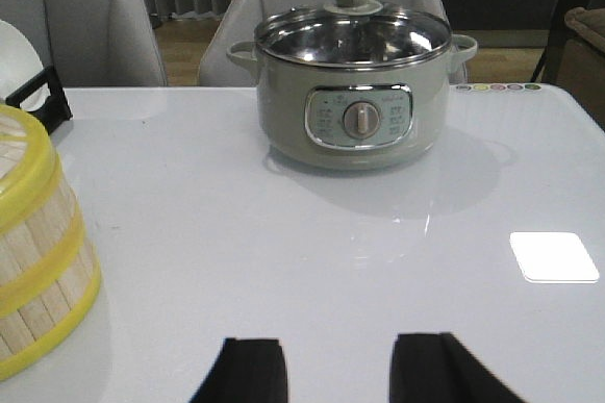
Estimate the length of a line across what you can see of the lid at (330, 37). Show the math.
Physical size ≈ 23.3 cm
Edges: (256, 41), (451, 32)
Apparent size = √((451 - 256)² + (41 - 32)²) = 195 px
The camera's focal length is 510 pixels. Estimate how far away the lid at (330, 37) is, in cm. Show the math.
Distance from the camera = focal length · physical size / apparent size = 510 · 23.3 / 195 = 60.9 cm
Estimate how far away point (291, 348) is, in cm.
41.8
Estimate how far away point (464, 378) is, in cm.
9.4
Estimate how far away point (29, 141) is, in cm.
40.1
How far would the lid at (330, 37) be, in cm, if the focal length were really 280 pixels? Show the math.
Distance from the camera = focal length · physical size / apparent size = 280 · 23.3 / 195 = 33.5 cm
